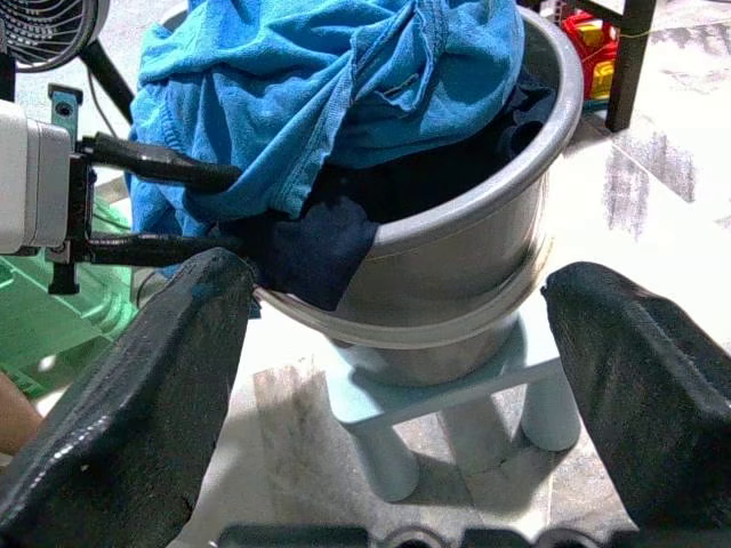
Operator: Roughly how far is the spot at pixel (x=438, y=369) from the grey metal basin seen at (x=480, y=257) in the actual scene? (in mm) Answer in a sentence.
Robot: The direct distance between the spot at pixel (x=438, y=369) and the grey metal basin seen at (x=480, y=257) works out to 214 mm.
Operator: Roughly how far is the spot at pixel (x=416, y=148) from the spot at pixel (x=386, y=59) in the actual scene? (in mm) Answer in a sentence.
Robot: The direct distance between the spot at pixel (x=416, y=148) and the spot at pixel (x=386, y=59) works out to 52 mm.
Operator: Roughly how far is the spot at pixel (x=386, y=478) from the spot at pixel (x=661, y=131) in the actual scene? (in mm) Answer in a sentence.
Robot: The direct distance between the spot at pixel (x=386, y=478) and the spot at pixel (x=661, y=131) works out to 946 mm.
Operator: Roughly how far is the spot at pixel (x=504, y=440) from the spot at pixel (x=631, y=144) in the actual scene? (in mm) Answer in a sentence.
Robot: The direct distance between the spot at pixel (x=504, y=440) and the spot at pixel (x=631, y=144) works out to 727 mm.
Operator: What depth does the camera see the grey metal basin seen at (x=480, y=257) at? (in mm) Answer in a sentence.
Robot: The camera is separated from the grey metal basin seen at (x=480, y=257) by 310 mm.
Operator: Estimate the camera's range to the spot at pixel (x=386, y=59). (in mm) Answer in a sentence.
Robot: The spot at pixel (x=386, y=59) lies at roughly 251 mm from the camera.
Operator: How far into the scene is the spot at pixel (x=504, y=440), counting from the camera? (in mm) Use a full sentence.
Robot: The distance between the camera and the spot at pixel (x=504, y=440) comes out to 718 mm.
